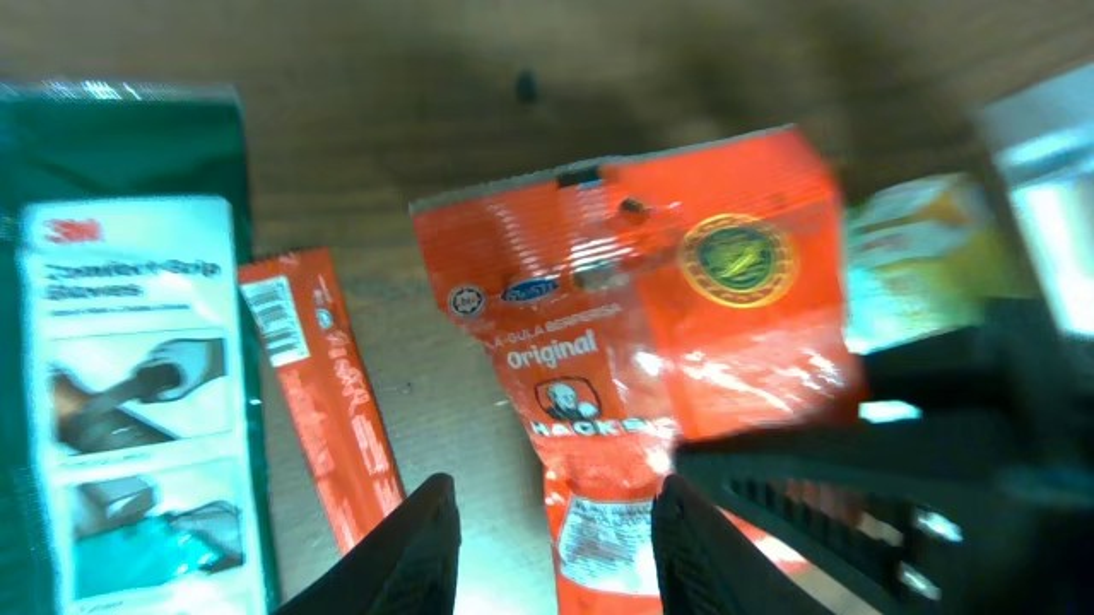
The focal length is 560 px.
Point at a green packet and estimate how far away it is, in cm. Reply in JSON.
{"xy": [134, 528], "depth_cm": 18.3}
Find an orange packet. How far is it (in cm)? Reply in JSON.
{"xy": [291, 289], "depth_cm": 20.9}
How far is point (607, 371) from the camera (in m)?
0.143
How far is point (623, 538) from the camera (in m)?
0.168
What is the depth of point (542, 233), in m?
0.139
